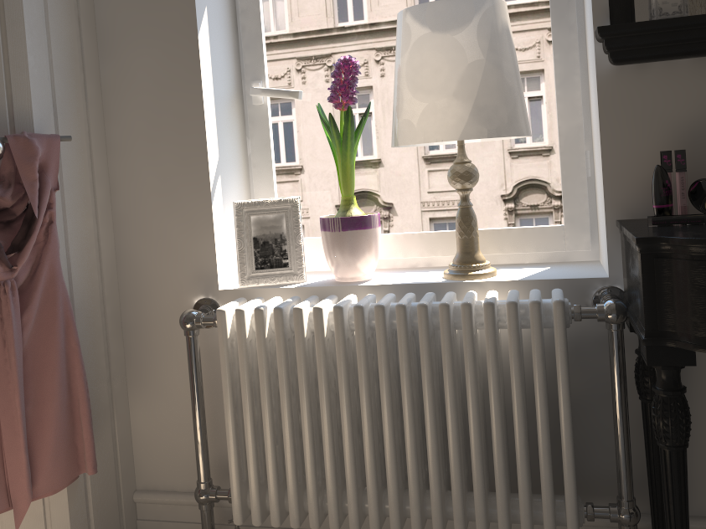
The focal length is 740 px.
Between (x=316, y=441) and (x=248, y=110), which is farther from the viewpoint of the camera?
(x=248, y=110)

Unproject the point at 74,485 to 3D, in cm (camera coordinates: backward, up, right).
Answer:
(-179, -52, -66)

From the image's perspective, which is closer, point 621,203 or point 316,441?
point 621,203

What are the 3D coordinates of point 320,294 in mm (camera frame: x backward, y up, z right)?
(-1846, -72, -81)

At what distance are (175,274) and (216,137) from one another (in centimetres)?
38

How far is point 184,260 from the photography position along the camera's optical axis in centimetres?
192

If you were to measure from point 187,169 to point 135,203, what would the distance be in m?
0.18

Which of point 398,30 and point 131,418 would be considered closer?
point 398,30

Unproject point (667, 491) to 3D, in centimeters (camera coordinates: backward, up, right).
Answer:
(-140, -41, 57)

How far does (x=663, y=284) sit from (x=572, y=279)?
384 millimetres

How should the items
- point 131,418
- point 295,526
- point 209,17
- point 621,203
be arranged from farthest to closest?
1. point 131,418
2. point 209,17
3. point 295,526
4. point 621,203

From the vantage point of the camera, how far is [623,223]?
5.15 ft

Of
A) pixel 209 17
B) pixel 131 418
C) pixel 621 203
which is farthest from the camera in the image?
pixel 131 418

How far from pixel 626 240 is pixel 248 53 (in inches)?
45.0

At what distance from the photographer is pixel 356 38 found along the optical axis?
1.98m

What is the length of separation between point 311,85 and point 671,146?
0.95 metres

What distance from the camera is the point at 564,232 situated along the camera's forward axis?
1914mm

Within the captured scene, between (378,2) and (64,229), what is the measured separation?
1.00 m

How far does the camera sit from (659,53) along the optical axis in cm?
155

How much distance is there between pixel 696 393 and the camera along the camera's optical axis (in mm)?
1665

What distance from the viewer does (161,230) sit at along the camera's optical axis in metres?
1.93

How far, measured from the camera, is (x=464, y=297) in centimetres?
166

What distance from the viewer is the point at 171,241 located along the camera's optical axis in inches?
75.8
